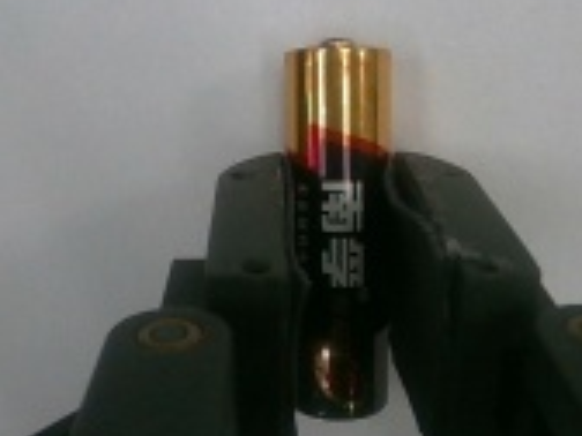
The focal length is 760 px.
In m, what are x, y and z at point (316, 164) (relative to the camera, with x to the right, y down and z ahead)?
(0.003, -0.007, 0.092)

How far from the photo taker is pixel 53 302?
0.377 feet

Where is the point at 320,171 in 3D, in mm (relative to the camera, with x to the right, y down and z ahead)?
(4, -6, 92)

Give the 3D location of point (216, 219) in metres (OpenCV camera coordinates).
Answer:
(-0.008, 0.000, 0.085)

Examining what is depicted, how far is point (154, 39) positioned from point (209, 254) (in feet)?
0.14

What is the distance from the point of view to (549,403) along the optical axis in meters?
0.07

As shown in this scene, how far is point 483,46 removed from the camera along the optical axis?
10.6 centimetres

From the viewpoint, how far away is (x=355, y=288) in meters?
0.09

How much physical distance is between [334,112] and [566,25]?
0.04 meters

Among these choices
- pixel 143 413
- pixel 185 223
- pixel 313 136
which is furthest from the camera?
pixel 185 223

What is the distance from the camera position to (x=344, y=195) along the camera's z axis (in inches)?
3.62

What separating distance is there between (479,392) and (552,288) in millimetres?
38

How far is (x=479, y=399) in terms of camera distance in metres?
0.08

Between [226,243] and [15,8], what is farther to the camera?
[15,8]

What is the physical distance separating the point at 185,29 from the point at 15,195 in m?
0.04

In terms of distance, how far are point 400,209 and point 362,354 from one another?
0.02m

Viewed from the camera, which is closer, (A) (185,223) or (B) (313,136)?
(B) (313,136)

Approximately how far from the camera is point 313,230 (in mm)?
93

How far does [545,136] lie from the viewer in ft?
0.35

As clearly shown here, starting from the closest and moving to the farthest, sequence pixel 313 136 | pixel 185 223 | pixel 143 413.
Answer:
pixel 143 413, pixel 313 136, pixel 185 223

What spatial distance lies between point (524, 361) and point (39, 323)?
74 millimetres

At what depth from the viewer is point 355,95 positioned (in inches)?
3.57
